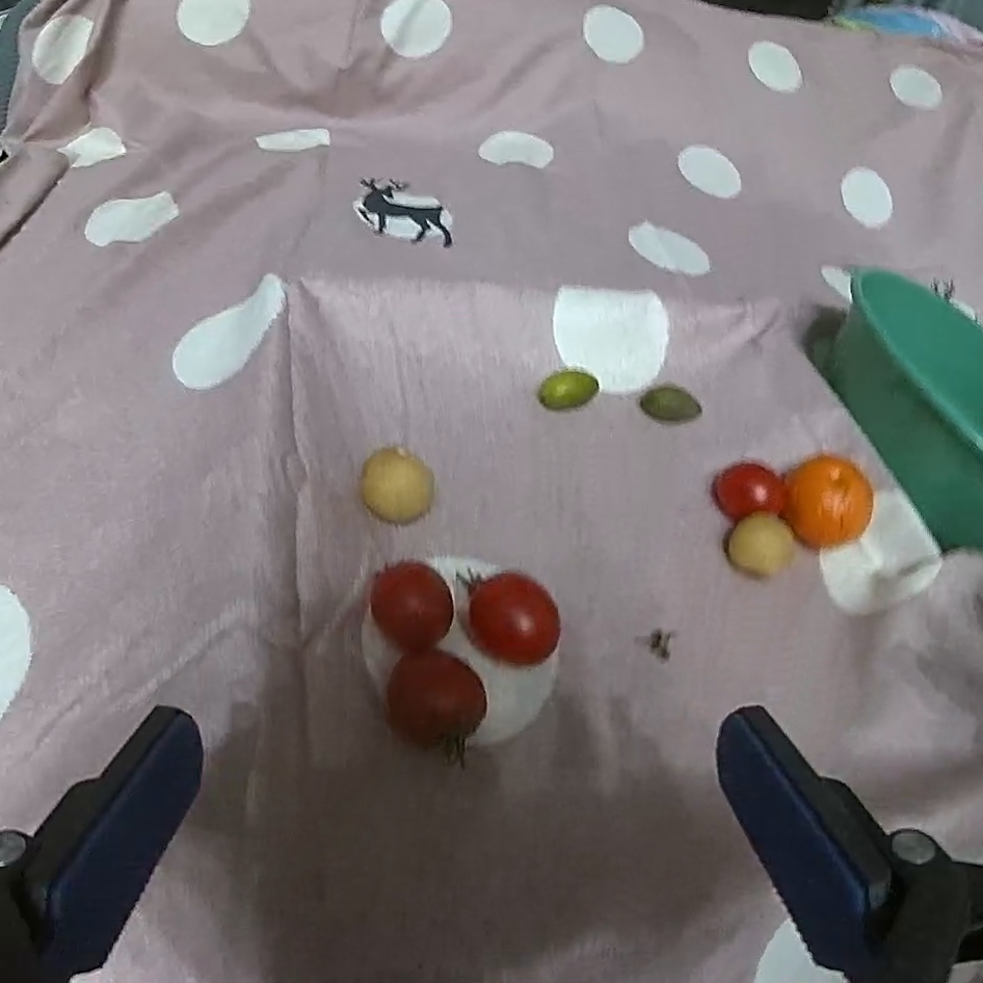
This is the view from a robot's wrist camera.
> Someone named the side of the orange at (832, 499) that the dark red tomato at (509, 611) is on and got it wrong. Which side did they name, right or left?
right
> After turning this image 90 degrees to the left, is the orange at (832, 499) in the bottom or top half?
top
